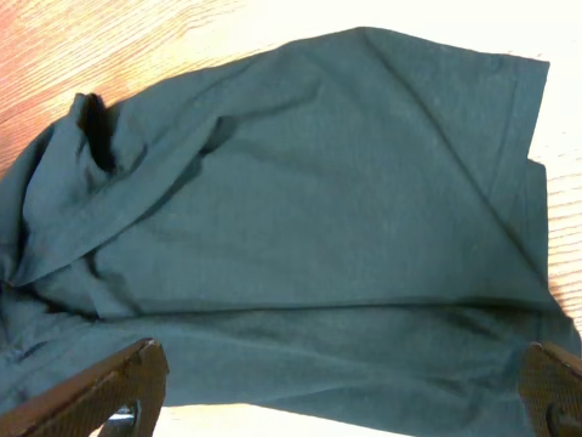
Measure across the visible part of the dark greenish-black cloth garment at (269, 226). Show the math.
True size ≈ 30.3 cm
Opposite edges: (269, 52), (269, 406)
Size in pixels = 406 - 52 = 354 px
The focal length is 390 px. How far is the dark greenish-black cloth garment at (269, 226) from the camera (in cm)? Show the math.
Depth = focal length · true size / size in pixels = 390 · 30.3 / 354 = 33.4 cm
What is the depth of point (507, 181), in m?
0.280
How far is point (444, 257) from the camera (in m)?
0.295
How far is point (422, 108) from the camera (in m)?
0.293
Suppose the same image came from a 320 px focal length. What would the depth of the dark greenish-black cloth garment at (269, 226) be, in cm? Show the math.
Depth = focal length · true size / size in pixels = 320 · 30.3 / 354 = 27.4 cm
